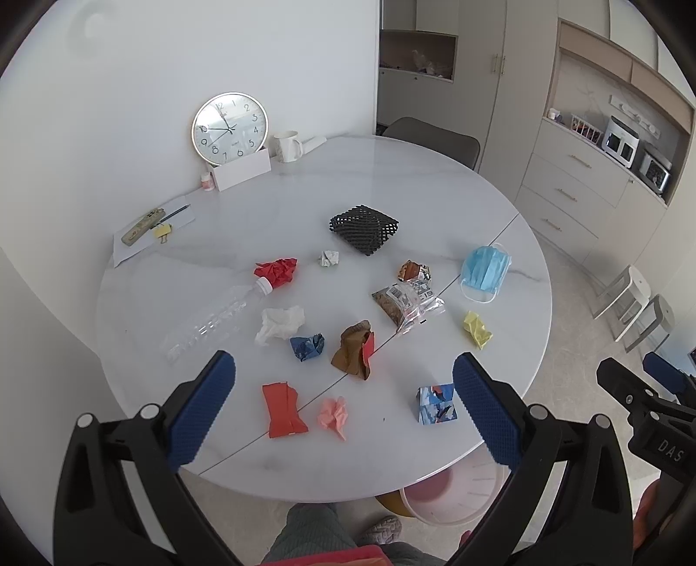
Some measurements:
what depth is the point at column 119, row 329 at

42.0 cm

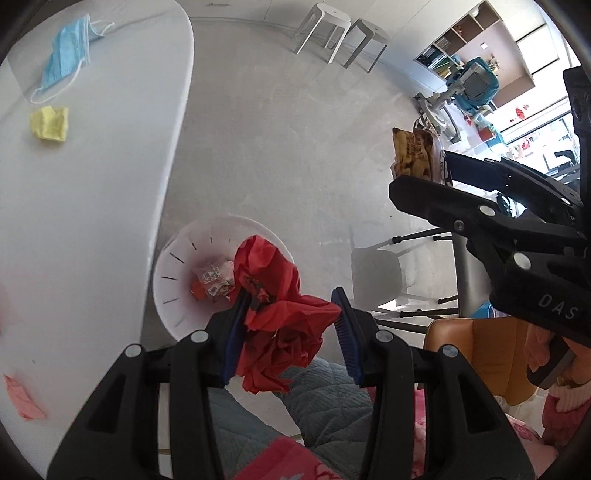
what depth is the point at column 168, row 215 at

80.9 cm

